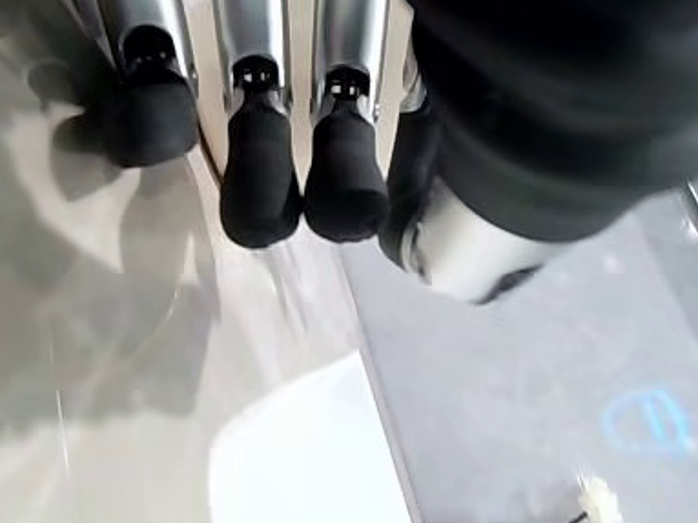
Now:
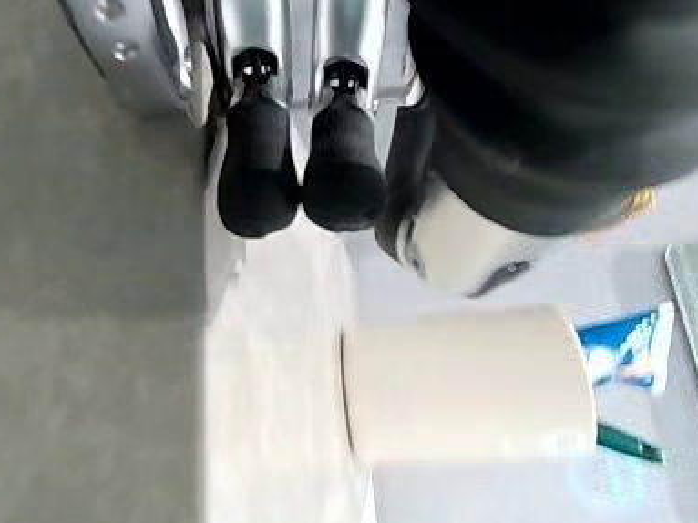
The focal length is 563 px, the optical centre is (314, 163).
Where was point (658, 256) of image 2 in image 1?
hidden
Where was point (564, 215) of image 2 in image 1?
on the gripper
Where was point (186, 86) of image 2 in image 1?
moved
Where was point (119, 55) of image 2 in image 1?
moved
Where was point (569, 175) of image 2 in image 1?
on the gripper
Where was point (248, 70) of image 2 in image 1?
moved
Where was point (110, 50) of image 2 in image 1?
moved
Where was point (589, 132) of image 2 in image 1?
on the gripper
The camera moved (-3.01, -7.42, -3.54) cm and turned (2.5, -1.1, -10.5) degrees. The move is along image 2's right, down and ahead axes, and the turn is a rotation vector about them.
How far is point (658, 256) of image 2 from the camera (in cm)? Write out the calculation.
In image 1: hidden, so can't triangulate
Estimated depth ≈ 54.0 cm
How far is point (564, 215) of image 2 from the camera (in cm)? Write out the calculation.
In image 1: it moves with the camera, so can't triangulate
Estimated depth ≈ 8.5 cm
